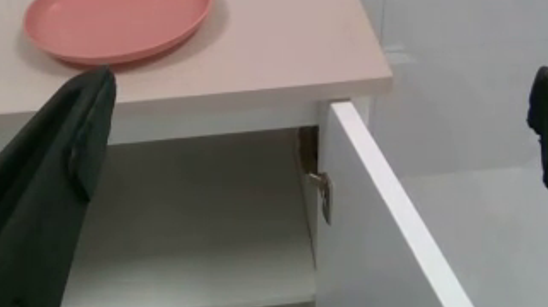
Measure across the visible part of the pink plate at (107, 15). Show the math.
True span ≈ 16.5 cm
Opposite edges: (24, 27), (210, 1)
Apparent span = √((210 - 24)² + (27 - 1)²) = 188 px
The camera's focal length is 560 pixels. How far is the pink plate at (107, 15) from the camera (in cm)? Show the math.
Distance from the camera = focal length × true span / apparent span = 560 × 16.5 / 188 = 49.1 cm
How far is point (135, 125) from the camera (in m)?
0.447
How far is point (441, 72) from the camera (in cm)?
128.3
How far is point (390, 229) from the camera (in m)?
0.374
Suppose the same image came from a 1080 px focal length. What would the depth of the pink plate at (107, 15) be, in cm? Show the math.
Distance from the camera = focal length × true span / apparent span = 1080 × 16.5 / 188 = 94.8 cm
